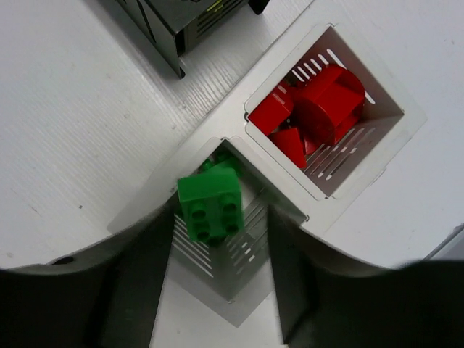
1. How far away does the green brick at column 210, row 195 sit from the point where this was shot?
A. 6.7 cm
B. 1.5 cm
C. 3.2 cm
D. 14.0 cm
D
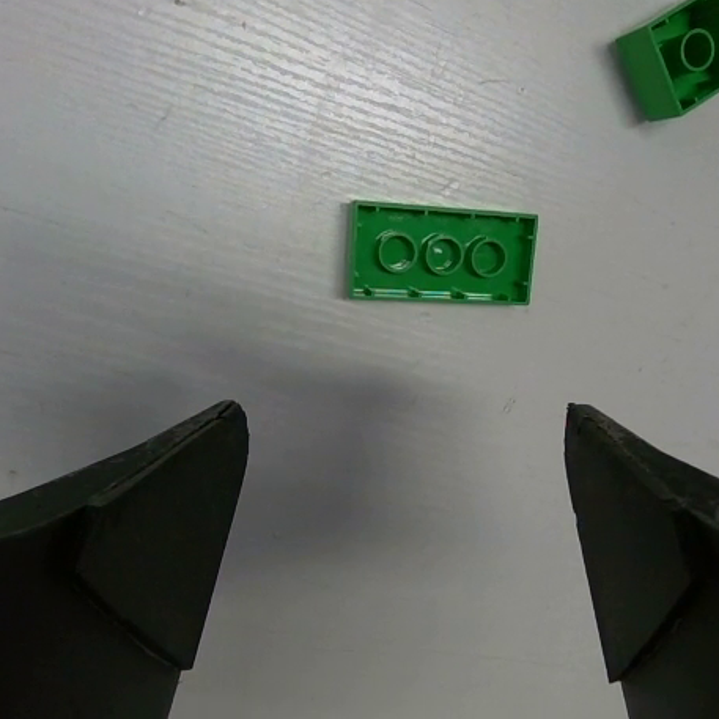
2. How far away does the small green brick at column 683, row 57 sit from the point where this was shot?
A. 11.8 cm
B. 6.8 cm
C. 35.4 cm
D. 20.4 cm
D
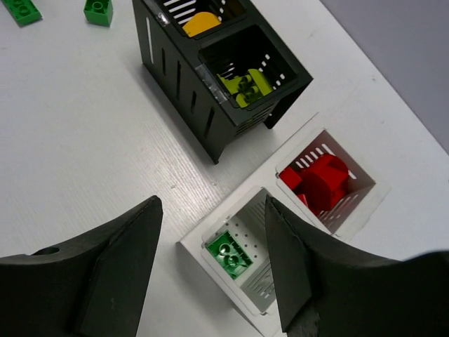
3. How far away does the black box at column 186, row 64 sit from the point where this was shot?
A. 27.4 cm
B. 17.5 cm
C. 11.1 cm
A
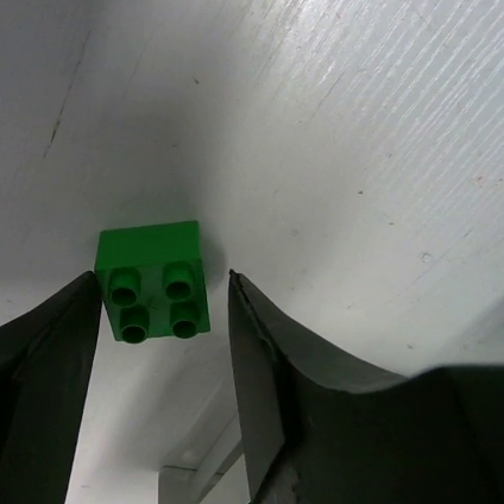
4. How far away does the green brick sit from the point where this was shot?
A. 13.6 cm
B. 6.7 cm
A
